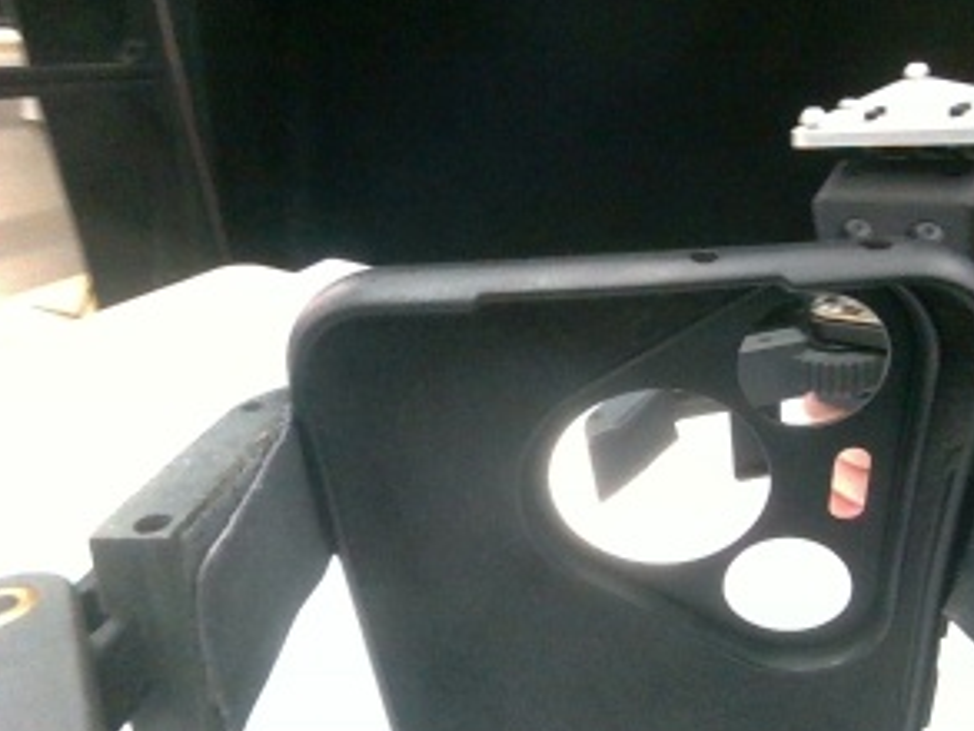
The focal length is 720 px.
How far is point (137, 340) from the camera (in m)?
0.486
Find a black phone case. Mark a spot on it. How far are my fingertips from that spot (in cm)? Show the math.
Where the fingertips would meet: at (611, 423), depth: about 11.4 cm
Black phone case: at (570, 659), depth: about 9.4 cm
Forward = object depth - fingertip depth = 9.4 - 11.4 = -2.0 cm
Right of the fingertips: about -0.7 cm
Down from the fingertips: about 3.0 cm
Distance = sqrt(forward^2 + right^2 + down^2) = sqrt((-2.0)^2 + (-0.7)^2 + 3.0^2) = 3.7 cm
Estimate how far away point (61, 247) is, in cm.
161.7
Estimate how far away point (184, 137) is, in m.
1.317
